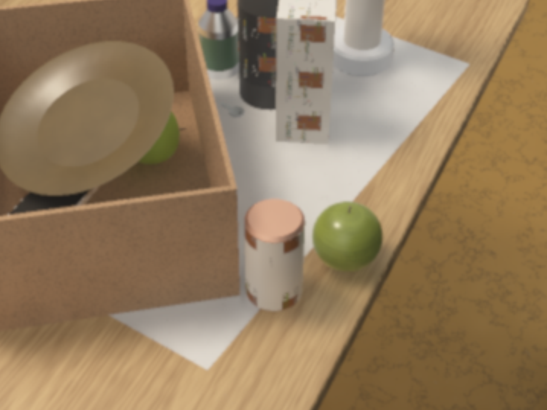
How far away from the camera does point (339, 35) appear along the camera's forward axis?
1.432 m

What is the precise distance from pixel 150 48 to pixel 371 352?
1028 mm

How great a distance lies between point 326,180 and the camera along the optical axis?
125.4 centimetres

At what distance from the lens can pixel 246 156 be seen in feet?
4.225

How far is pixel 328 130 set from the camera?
1.288 meters

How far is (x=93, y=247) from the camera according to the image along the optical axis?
101.1 centimetres

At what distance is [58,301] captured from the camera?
1.057 metres

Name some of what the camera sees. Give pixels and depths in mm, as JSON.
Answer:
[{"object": "can", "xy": [275, 253], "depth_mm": 1023}, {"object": "plate", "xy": [84, 118], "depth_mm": 1182}, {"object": "box", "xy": [305, 66], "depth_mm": 1218}]

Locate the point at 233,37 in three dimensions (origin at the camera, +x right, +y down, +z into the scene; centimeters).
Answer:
(-5.7, -24.1, 137.2)

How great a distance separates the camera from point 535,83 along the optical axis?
2.814 m

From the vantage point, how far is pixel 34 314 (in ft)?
3.491

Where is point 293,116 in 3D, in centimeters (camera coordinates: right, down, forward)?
(2.6, -11.8, 127.6)
